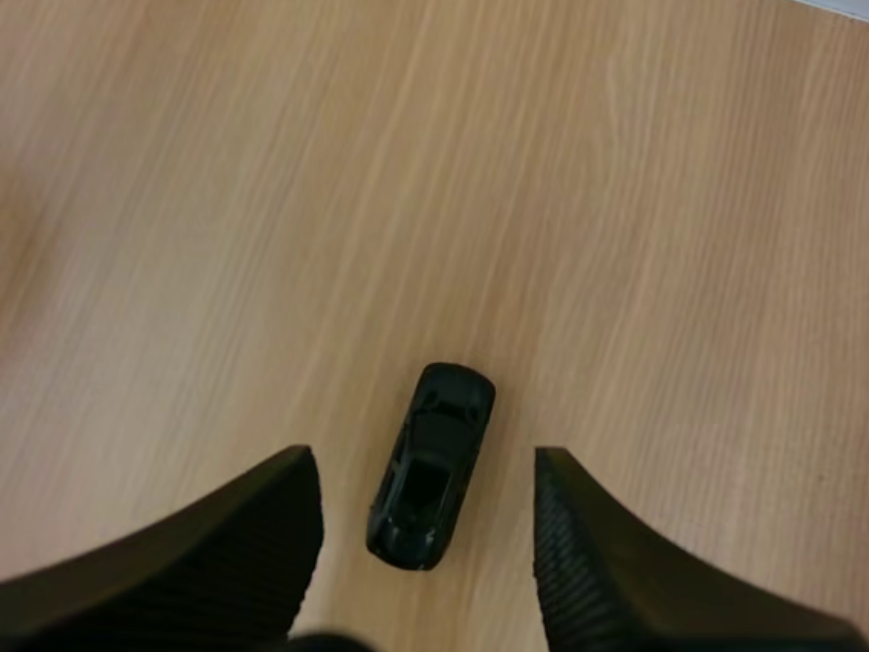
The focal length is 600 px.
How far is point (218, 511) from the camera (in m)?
0.093
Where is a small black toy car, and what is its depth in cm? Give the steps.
Pixel: (416, 507)
Edges: (395, 565), (468, 370)
Span in pixels = sqrt((468 - 395)**2 + (565 - 370)**2) = 208 px
True span ~ 6.6 cm
Depth = focal length * true span / span in pixels = 600 * 6.6 / 208 = 19.0 cm
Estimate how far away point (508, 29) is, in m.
0.243
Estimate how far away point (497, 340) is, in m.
0.222
